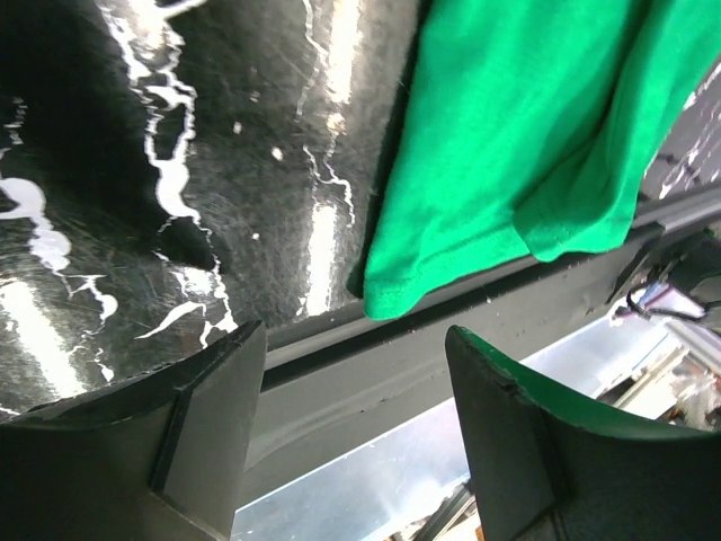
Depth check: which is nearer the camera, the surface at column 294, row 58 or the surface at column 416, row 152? The surface at column 294, row 58
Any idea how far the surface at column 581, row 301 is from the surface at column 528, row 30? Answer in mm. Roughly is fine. 307 mm
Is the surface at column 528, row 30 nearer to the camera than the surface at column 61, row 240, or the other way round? The surface at column 61, row 240
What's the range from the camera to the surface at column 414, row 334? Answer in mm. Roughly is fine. 257 mm
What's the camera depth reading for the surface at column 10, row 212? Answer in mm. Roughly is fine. 102 mm
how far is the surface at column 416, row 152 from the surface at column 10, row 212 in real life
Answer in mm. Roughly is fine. 114 mm
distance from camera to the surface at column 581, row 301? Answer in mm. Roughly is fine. 391 mm
